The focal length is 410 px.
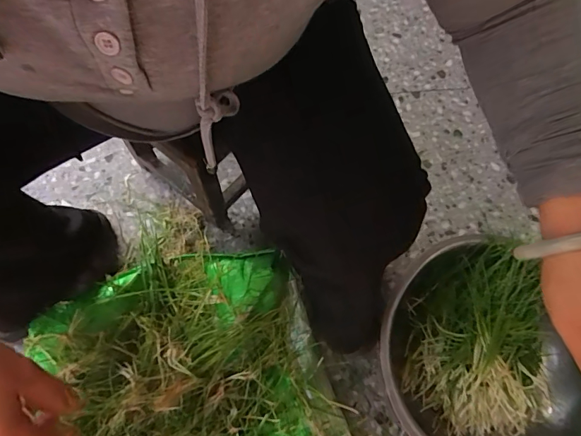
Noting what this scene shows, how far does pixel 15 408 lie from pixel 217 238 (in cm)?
46.0

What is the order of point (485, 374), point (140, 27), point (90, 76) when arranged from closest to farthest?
point (140, 27) < point (90, 76) < point (485, 374)

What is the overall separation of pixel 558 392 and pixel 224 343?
50.8 cm

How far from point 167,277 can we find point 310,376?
0.849 feet

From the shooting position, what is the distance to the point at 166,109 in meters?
0.381

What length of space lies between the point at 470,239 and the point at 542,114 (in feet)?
1.242

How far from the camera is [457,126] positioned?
0.811m

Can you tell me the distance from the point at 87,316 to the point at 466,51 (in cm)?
54.6

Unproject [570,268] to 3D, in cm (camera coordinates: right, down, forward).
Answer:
(19.1, 3.5, 27.2)

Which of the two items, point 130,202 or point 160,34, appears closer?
point 160,34

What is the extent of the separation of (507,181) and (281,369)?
0.540 m

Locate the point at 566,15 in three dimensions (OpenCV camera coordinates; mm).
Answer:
(181, -132, 264)

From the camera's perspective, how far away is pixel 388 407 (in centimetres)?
62.4

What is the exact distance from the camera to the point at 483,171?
30.15 inches

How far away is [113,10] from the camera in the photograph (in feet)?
0.691

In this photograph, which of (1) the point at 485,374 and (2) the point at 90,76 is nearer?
(2) the point at 90,76

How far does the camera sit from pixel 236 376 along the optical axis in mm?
587

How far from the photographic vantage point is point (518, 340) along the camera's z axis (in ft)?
1.794

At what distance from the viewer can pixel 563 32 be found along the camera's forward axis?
0.262 m

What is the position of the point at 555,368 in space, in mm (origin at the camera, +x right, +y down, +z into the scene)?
(411, 234, 618)

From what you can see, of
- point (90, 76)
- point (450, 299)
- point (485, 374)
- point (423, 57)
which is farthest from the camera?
point (423, 57)

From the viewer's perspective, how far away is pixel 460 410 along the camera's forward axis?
1.901ft

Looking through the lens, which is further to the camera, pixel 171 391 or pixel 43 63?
pixel 171 391
